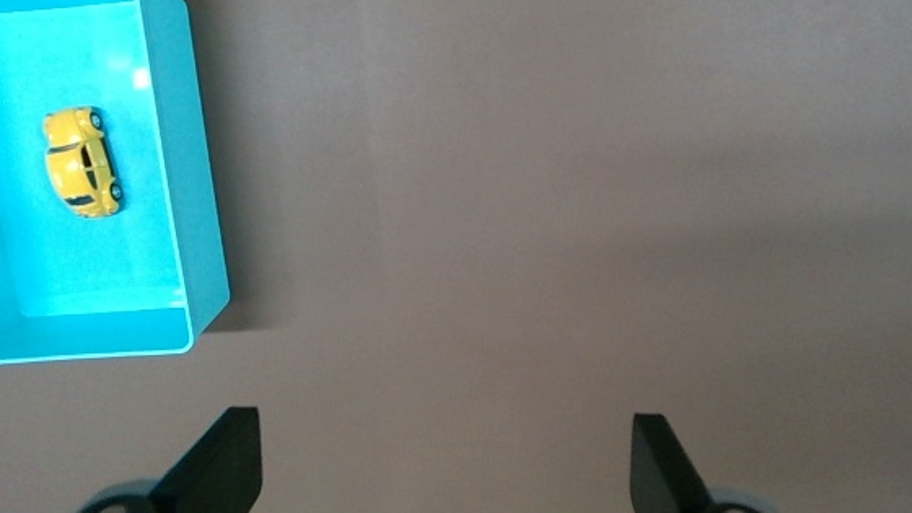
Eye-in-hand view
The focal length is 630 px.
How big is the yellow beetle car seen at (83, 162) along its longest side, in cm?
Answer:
10.1
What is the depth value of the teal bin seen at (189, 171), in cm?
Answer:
56.1
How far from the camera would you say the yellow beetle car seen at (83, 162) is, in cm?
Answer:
58.1
